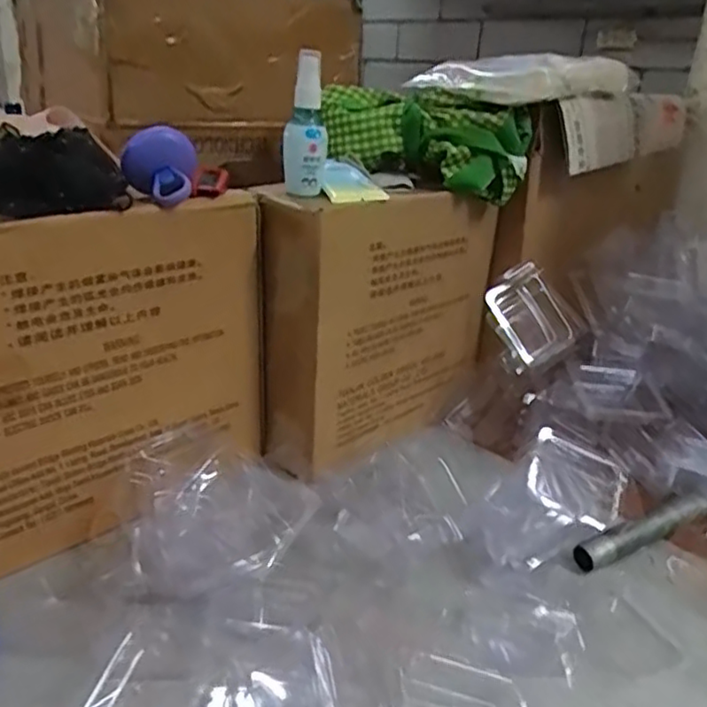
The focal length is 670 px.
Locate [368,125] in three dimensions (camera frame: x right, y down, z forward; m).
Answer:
(0.015, -0.237, 0.693)

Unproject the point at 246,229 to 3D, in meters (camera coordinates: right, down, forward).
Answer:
(-0.096, -0.111, 0.596)

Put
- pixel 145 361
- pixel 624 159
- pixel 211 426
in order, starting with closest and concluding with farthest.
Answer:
pixel 145 361, pixel 211 426, pixel 624 159

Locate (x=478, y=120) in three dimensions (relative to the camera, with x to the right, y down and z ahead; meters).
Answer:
(0.127, -0.236, 0.676)

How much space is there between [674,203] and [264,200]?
0.652m

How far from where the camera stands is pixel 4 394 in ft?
1.568

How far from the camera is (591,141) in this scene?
72.4 cm

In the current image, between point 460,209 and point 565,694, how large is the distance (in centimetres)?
46.3

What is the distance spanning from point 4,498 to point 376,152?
478 mm

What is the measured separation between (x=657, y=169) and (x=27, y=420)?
0.789m

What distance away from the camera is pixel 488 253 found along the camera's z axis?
0.772m

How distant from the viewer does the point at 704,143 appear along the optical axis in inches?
36.53

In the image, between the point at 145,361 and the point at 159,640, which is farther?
the point at 145,361

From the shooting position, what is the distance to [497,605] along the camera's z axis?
0.514 m

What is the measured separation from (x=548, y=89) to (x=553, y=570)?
45.3 centimetres

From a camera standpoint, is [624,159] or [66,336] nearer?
[66,336]

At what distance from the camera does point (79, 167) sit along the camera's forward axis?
49.2 cm

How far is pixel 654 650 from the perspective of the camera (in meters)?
0.494

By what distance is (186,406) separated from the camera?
23.81 inches

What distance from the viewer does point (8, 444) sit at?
0.494 m

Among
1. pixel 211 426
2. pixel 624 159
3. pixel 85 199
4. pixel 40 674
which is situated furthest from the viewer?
pixel 624 159

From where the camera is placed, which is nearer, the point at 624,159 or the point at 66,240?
the point at 66,240

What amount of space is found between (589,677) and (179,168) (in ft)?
1.665
